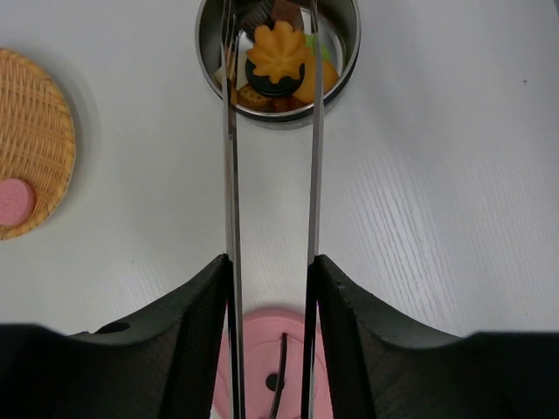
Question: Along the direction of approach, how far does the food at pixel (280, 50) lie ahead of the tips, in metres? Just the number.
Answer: 0.175

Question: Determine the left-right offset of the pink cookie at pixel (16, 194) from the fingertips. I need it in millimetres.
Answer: 239 left

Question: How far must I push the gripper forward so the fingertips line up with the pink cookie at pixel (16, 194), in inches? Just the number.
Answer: 5.3

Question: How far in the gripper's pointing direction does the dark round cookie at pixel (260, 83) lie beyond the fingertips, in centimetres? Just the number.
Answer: 15.9

